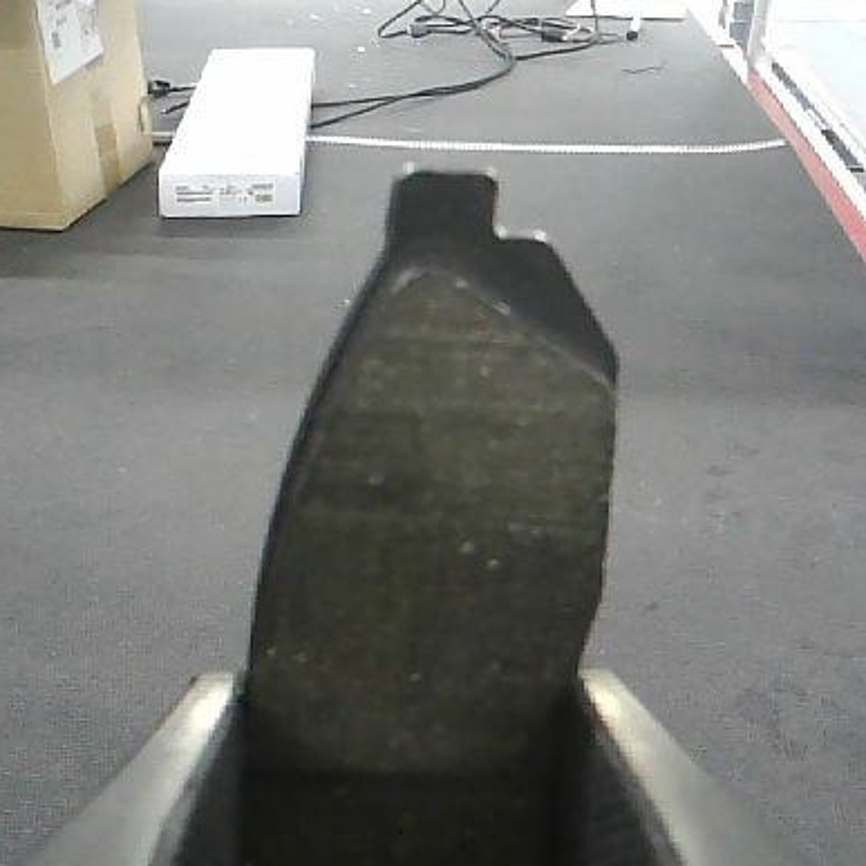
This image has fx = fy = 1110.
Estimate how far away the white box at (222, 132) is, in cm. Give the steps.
Real span: about 13.6 cm
Edge pixels: (177, 132), (305, 132)
Span in the image = 305 - 177 = 128 px
Distance = focal length * real span / span in the image = 1110 * 13.6 / 128 = 117.9 cm
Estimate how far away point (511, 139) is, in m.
1.34
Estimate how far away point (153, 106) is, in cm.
147.6
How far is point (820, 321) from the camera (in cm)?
88.8
